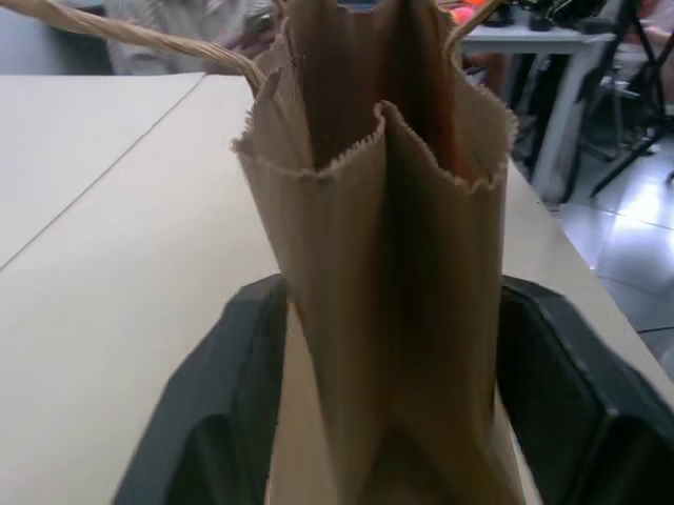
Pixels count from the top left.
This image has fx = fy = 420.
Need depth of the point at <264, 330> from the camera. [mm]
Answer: 74 millimetres
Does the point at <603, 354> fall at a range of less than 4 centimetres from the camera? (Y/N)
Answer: N
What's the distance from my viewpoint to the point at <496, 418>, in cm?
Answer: 8.1 centimetres
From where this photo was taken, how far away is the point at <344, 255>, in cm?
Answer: 6.9 centimetres
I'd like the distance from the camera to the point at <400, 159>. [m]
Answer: 0.069 metres
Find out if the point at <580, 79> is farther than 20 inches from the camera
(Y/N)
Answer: Y
